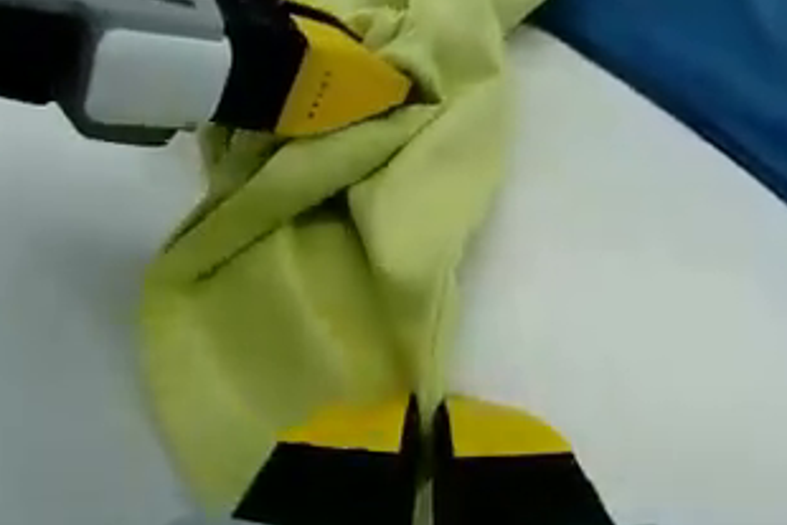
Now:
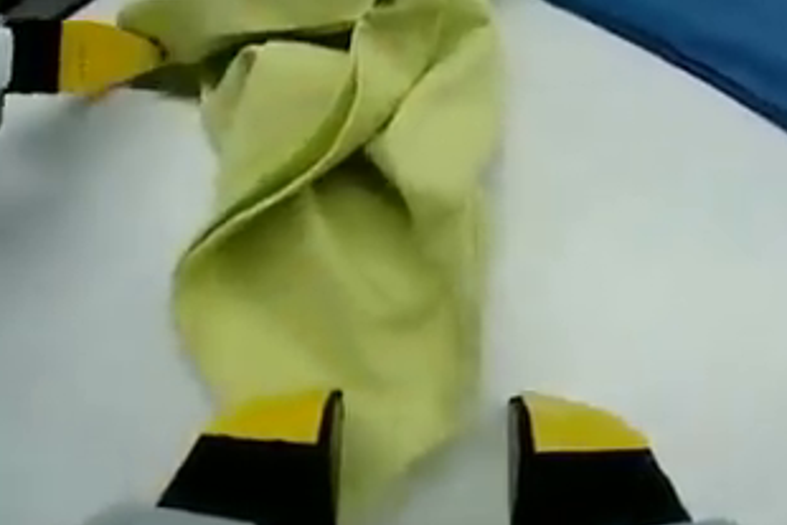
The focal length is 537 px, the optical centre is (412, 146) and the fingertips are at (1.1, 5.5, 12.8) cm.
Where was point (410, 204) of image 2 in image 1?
[383, 266]
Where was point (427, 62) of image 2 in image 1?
[430, 111]
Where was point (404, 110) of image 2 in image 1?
[395, 161]
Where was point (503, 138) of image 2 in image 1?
[499, 200]
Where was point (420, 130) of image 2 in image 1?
[407, 182]
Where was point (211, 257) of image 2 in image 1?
[179, 286]
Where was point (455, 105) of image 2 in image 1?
[449, 159]
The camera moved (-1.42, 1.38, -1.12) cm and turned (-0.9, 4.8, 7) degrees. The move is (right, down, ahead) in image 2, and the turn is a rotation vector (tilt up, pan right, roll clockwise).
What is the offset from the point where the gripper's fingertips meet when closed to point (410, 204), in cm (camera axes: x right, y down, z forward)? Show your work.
Same point in image 1: (383, 266)
Lens distortion: small
Without the rotation = (383, 266) rotated by (0.9, -4.8, -7) degrees = (352, 263)
Shift in y = 263 - 204 = 59 px
Pixels from centre = 263 - 146 = 117 px
Depth = (focal length · move down - pixels from centre · move ahead) / shift = (537 · 1.38 - 117 · (-1.12)) / 59 = (741.06 - (-131.04)) / 59 = 872.1 / 59 = 14.8 cm
Right of the camera = (x - centre x) · depth / focal length = (410 - 412) · 14.8 / 537 = -0.1 cm
Down from the camera = (y - centre y) · depth / focal length = (204 - 146) · 14.8 / 537 = 1.6 cm
Offset = (right, down, depth) - fingertips = (-0.1, 1.6, 14.8) - (1.1, 5.5, 12.8) = (-1.2, -3.9, 2.0) cm
Is that point where the fingertips would close? no
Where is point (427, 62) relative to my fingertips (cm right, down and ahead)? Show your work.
Same point in image 1: (430, 111)
Lens distortion: small
Without the rotation = (430, 111) rotated by (0.9, -4.8, -7) degrees = (380, 103)
Shift in x = 380 - 427 = -47 px
Pixels from centre = 380 - 412 = -32 px
Depth = (focal length · move right - pixels from centre · move ahead) / shift = (537 · (-1.42) - (-32) · (-1.12)) / (-47) = (-762.54 - 35.84) / (-47) = -798.38 / (-47) = 17.0 cm
Right of the camera = (x - centre x) · depth / focal length = (427 - 412) · 17.0 / 537 = 0.5 cm
Down from the camera = (y - centre y) · depth / focal length = (62 - 146) · 17.0 / 537 = -2.7 cm
Offset = (right, down, depth) - fingertips = (0.5, -2.7, 17.0) - (1.1, 5.5, 12.8) = (-0.6, -8.2, 4.2) cm
Is that point where the fingertips would close? no
